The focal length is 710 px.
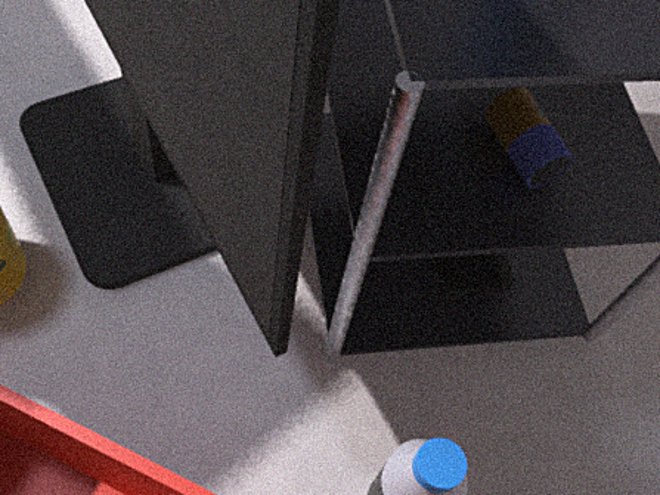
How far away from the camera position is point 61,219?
24.10 inches

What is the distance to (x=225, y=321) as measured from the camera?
589 mm

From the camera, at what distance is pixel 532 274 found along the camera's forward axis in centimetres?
64.2

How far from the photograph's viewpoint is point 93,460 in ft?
1.45

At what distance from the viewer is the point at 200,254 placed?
61.4 centimetres

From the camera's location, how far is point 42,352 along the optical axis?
55.6 centimetres

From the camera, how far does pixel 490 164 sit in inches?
19.84
